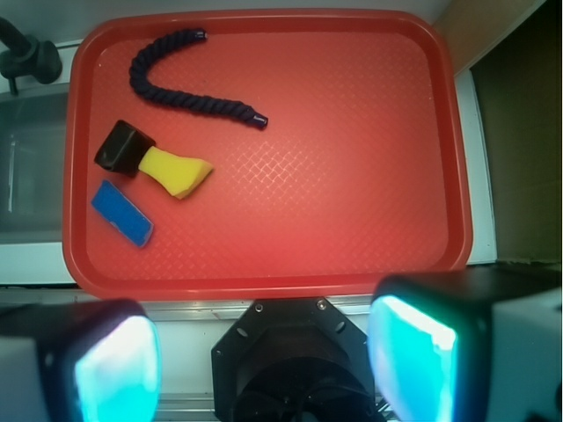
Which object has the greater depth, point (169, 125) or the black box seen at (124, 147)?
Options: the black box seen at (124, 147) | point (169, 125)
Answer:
point (169, 125)
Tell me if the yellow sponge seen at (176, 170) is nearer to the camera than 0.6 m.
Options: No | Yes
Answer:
Yes
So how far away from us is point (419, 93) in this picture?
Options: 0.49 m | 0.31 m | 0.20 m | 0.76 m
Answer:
0.31 m
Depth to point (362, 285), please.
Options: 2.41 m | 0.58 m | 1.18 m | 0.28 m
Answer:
0.28 m
